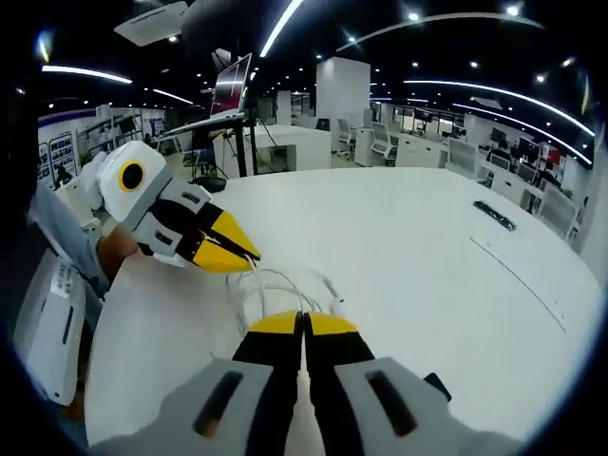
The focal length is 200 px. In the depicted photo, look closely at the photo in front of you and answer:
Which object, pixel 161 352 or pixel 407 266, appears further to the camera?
pixel 407 266

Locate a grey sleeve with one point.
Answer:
[62,233]

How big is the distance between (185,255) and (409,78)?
624.5cm

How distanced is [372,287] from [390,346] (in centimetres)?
7.5

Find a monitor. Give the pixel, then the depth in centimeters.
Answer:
(233,84), 60.4 centimeters

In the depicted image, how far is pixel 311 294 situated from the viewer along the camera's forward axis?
20.1cm

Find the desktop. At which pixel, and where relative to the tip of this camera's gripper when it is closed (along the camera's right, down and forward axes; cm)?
(427, 285), offset (14.0, 1.7, 7.5)

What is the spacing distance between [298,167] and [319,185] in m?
1.645

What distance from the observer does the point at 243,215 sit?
1.142 ft

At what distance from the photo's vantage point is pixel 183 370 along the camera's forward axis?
0.113m

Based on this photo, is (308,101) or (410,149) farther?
(308,101)

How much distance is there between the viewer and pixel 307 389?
0.115m

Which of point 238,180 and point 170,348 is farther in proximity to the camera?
point 238,180

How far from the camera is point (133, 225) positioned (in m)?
0.134

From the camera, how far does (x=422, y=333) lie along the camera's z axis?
14.8cm

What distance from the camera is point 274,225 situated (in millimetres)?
320

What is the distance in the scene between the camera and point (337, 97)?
3813mm

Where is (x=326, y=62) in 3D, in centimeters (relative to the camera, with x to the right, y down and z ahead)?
(55.3, -390.3, 358.4)

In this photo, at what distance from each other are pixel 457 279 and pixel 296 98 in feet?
19.400

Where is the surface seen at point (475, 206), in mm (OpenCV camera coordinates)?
(510, -57, 429)
